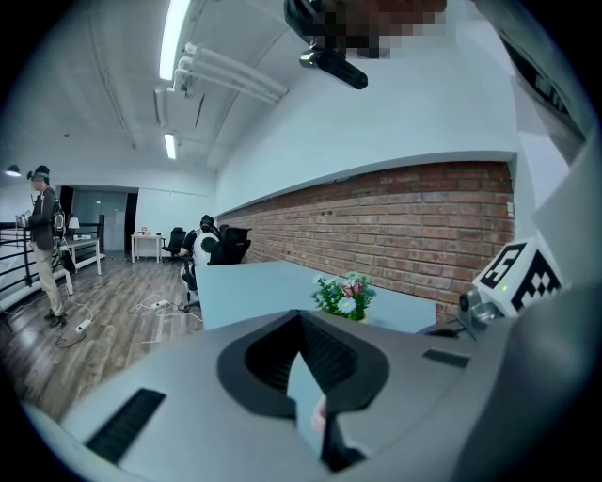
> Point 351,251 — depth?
88.0 cm
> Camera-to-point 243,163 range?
215.5 cm
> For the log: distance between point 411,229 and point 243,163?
252.2 cm
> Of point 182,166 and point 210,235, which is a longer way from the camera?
Point 182,166
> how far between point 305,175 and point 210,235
115.9 cm
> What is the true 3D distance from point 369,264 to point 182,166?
551.2 cm
